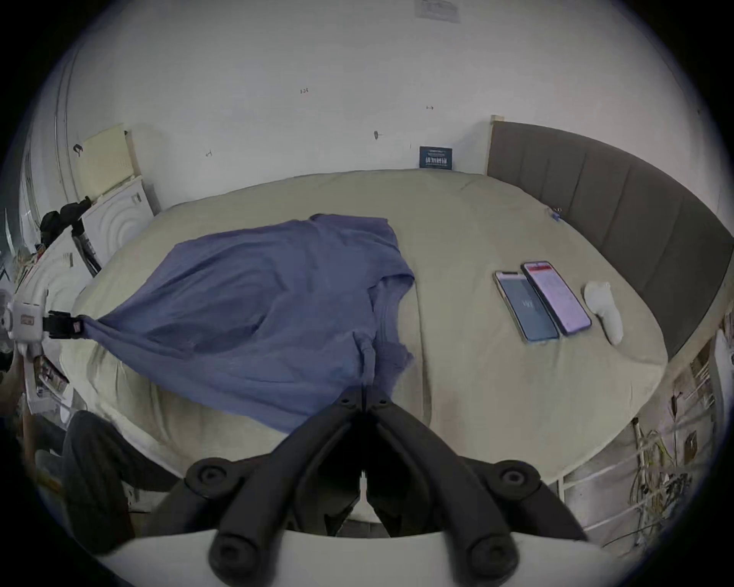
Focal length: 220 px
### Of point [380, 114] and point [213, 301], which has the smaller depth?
point [213, 301]

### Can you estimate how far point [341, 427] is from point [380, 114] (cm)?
118.8

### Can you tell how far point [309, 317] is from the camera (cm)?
26.1

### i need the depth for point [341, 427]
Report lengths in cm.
7.3

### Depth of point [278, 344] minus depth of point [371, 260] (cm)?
-11.5

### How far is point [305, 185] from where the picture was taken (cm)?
80.3

